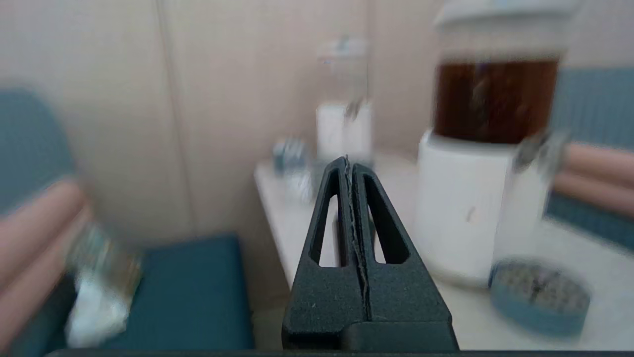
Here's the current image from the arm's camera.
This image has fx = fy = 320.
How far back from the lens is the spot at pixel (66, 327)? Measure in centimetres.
87.2 centimetres
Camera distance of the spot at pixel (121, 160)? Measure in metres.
1.225 metres
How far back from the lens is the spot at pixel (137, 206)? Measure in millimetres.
1298 millimetres
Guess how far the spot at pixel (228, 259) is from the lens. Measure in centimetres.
120.6 centimetres
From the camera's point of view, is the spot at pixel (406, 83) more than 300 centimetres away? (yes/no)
No
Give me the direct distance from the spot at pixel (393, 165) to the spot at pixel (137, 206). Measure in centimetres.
104.5 centimetres
